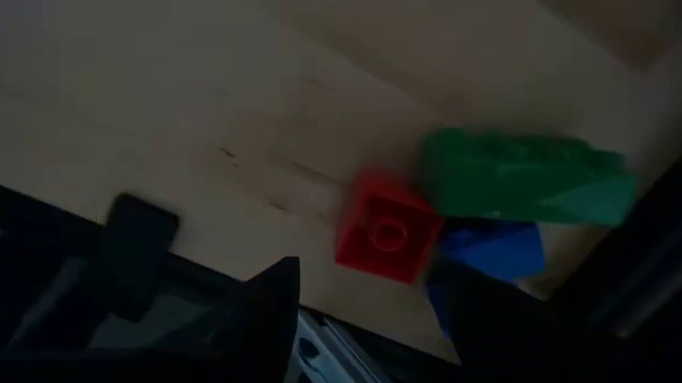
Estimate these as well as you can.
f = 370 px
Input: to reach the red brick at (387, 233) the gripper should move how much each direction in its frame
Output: About 0.3 inches to the right, 0.0 inches up and 1.0 inches forward.
